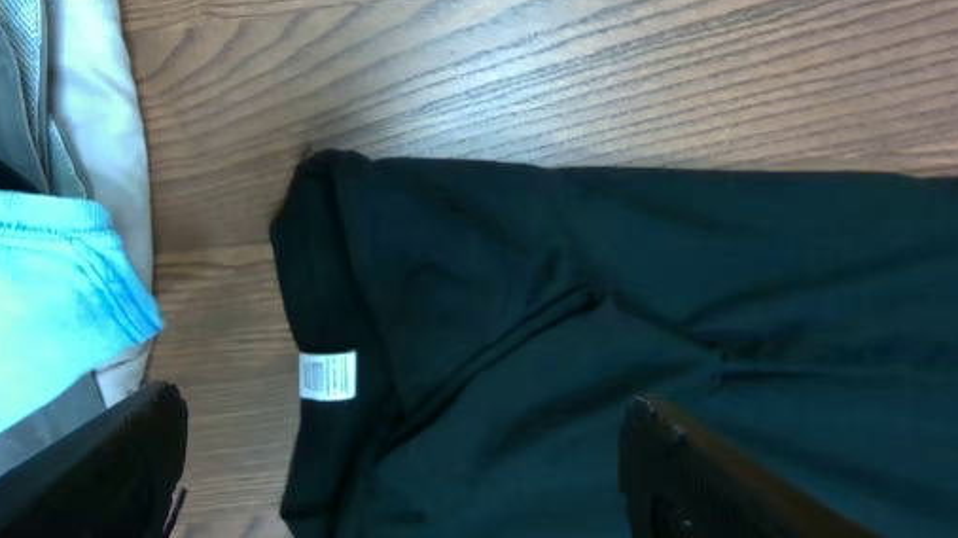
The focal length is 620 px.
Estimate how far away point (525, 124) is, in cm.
34.5
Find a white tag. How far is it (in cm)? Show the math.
Location: (326, 370)
Endpoints: (300, 376), (354, 376)
Apparent size = 354 - 300 = 54 px
Physical size ≈ 3.1 cm
Depth = focal length × physical size / apparent size = 620 × 3.1 / 54 = 35.6 cm
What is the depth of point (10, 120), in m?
0.268
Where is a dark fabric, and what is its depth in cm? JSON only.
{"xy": [786, 300], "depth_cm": 35.4}
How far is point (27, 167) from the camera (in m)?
0.272
